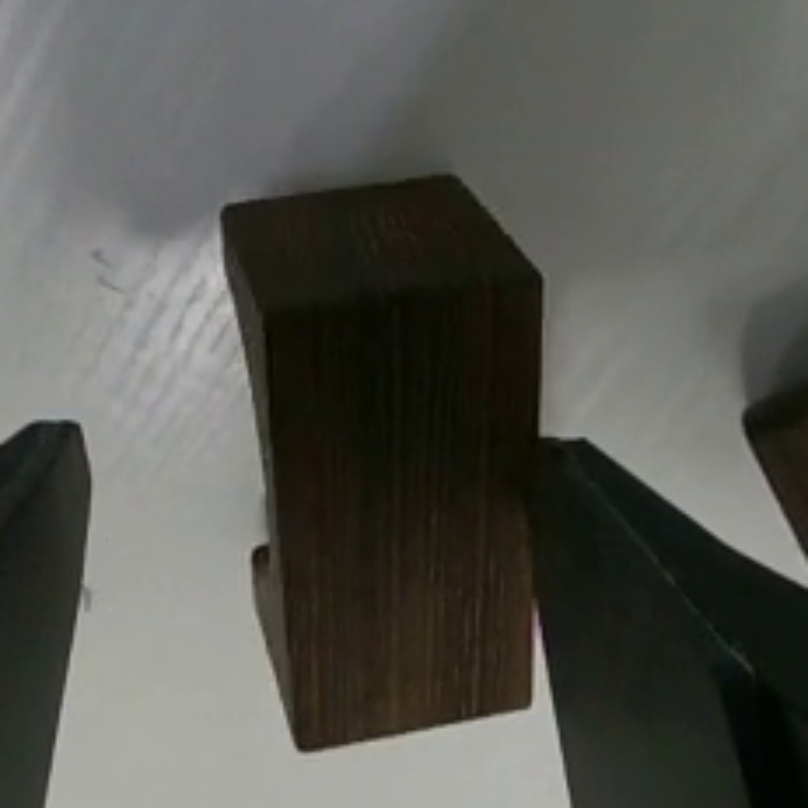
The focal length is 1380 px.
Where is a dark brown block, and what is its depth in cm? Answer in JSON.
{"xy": [390, 306], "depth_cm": 12.7}
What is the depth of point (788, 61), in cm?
15.7
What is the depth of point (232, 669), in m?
0.202
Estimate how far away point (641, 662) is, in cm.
10.1
